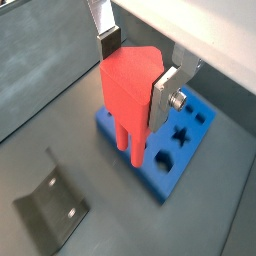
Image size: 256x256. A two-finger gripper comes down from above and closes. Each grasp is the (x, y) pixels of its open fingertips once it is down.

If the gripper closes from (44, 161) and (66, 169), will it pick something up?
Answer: Yes

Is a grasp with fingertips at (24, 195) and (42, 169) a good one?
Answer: No

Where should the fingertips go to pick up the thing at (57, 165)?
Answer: [[51, 167], [61, 157]]

